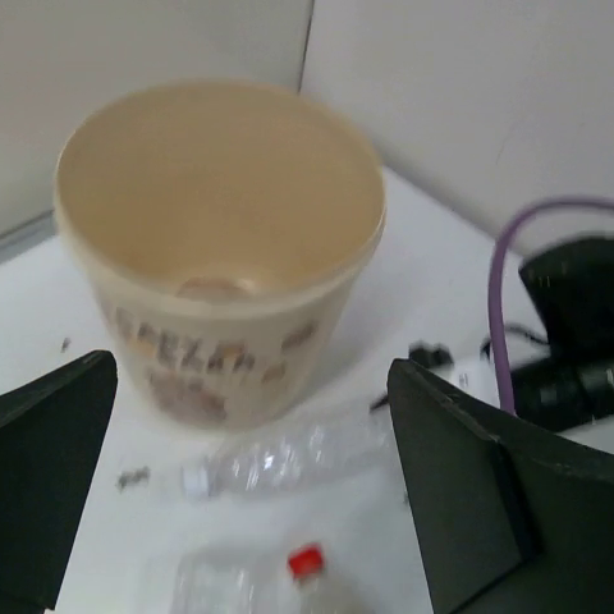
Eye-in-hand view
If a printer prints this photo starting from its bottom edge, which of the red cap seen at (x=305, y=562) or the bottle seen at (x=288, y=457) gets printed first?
the red cap
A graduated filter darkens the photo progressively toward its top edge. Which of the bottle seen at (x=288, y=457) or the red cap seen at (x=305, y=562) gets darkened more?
the bottle
